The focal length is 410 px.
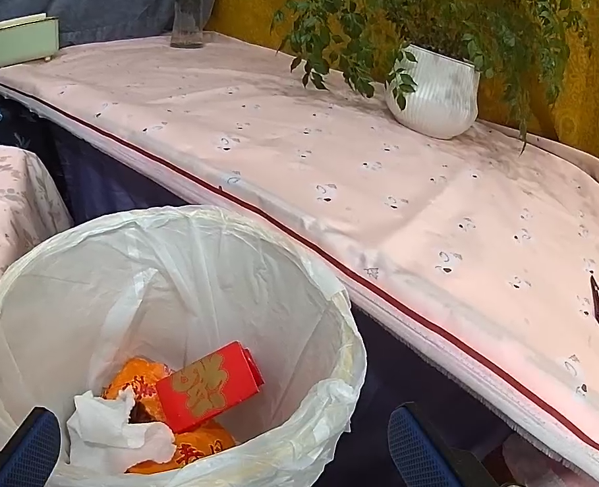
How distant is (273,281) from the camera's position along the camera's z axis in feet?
1.118

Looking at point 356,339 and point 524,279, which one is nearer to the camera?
point 356,339

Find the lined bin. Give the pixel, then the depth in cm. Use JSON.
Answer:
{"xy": [157, 277], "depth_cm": 35.7}

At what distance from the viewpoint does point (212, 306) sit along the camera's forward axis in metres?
0.376

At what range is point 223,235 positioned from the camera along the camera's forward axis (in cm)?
34.6

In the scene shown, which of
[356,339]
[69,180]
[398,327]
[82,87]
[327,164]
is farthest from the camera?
[69,180]

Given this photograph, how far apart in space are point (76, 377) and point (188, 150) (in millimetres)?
248

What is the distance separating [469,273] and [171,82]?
23.48 inches

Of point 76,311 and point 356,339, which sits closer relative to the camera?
point 356,339

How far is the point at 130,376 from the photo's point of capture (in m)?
0.365

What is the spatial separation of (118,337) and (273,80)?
1.883ft

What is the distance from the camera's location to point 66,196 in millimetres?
843

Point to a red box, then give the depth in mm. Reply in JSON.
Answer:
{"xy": [210, 386], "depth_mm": 337}

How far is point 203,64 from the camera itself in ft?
2.696

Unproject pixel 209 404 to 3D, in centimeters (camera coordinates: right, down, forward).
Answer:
(-7.6, 14.0, 32.9)

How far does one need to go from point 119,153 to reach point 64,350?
23.4cm

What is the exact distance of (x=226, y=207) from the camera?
14.01 inches

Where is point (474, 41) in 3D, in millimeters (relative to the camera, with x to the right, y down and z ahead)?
(230, -258, 441)

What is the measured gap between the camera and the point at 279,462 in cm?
17.1
